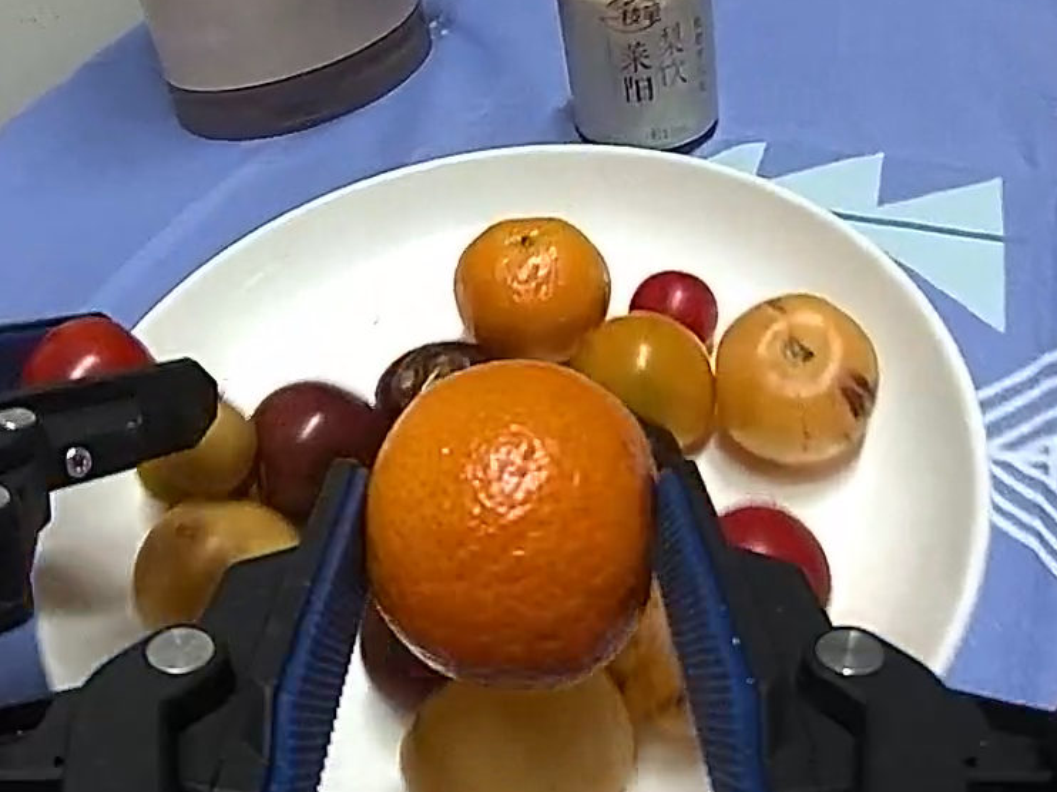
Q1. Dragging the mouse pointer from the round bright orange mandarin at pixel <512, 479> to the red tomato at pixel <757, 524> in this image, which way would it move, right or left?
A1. Right

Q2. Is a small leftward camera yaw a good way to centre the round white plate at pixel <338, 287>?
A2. Yes

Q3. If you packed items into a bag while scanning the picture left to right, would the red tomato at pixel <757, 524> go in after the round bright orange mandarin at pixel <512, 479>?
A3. Yes

